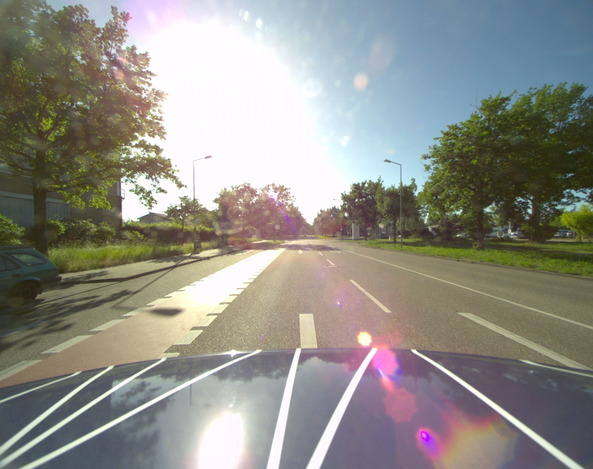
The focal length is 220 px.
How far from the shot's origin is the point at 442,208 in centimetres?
1678

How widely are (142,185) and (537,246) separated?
31.4m

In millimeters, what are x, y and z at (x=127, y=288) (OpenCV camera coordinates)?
(-5859, 1887, 7806)

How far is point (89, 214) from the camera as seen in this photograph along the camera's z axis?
21.7 m

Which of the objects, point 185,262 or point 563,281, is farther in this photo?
point 185,262

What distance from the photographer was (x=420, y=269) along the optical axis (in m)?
10.3

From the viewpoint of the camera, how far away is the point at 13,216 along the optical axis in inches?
633

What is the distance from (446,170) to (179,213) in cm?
2208

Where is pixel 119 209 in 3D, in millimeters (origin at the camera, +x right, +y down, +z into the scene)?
(-19820, -2821, 25364)

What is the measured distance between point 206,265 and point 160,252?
201 inches

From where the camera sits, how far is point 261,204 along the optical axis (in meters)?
39.2

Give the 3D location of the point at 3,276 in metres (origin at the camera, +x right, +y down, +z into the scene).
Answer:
(-7.00, 1.00, 5.43)

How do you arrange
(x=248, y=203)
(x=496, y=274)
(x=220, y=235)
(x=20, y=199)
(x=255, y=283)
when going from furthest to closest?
(x=248, y=203) → (x=220, y=235) → (x=20, y=199) → (x=496, y=274) → (x=255, y=283)

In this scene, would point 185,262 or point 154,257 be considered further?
point 154,257

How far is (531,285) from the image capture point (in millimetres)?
7393

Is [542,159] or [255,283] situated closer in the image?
[255,283]

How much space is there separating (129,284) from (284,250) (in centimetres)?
1549

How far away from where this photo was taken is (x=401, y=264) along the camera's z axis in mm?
12425

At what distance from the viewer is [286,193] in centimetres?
3952

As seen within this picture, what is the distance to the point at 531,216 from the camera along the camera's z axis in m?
12.1

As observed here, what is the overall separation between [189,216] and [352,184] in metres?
27.4

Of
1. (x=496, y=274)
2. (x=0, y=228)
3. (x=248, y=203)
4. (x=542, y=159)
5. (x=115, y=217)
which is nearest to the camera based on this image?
(x=496, y=274)

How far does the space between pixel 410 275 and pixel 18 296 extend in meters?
11.7
